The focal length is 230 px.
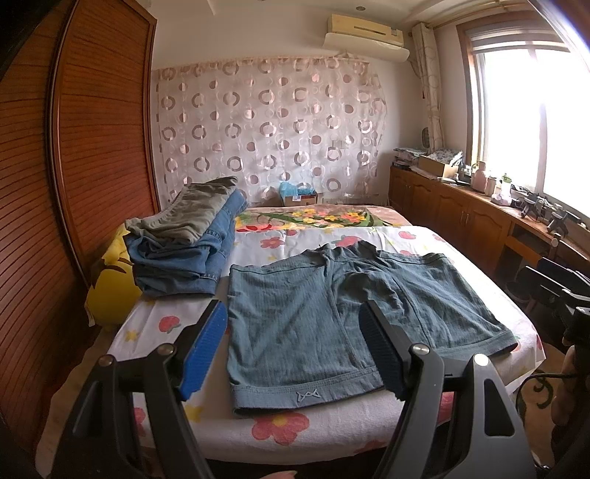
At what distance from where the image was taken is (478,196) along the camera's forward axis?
1.14 m

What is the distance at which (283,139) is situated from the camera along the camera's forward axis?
6.370 ft

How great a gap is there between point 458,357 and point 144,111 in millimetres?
1502

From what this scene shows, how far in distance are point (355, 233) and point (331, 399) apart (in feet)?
1.38

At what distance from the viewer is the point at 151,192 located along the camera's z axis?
109.2 centimetres

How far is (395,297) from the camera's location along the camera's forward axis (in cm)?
31.7

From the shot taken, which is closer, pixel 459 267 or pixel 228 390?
pixel 228 390

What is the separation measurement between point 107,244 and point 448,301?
1.07m

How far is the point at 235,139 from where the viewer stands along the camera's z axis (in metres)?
1.87

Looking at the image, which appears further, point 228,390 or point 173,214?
point 173,214

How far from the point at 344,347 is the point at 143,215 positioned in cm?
118.4

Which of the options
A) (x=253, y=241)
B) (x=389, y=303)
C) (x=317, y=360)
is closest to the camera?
(x=317, y=360)

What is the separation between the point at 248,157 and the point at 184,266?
1.88 metres

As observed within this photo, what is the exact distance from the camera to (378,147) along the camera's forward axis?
79.96 inches

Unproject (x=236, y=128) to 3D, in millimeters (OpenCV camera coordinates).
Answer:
(-514, -1061, 1829)

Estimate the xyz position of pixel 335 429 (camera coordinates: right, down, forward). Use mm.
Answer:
(39, 171, 156)

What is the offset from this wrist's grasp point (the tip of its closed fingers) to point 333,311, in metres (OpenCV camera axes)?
(0.056, 0.058, 0.171)

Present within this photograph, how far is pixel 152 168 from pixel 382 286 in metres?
1.31

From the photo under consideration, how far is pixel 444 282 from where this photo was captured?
0.35 metres

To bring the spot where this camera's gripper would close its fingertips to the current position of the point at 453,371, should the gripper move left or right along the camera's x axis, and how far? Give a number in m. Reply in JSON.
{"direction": "right", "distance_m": 0.059}

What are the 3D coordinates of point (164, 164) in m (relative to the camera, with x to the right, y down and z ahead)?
(-1.259, -0.790, 1.854)

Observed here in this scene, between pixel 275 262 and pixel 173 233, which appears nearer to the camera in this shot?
pixel 173 233

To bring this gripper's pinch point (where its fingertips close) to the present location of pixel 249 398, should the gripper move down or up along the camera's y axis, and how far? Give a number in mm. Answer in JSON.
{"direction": "down", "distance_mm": 108}

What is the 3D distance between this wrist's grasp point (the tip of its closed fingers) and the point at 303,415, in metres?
0.14

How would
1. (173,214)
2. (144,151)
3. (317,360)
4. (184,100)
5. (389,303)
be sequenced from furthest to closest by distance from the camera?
(184,100) > (144,151) > (173,214) > (389,303) > (317,360)

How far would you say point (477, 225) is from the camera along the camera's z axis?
1.13 meters

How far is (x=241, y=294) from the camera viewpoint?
1.082ft
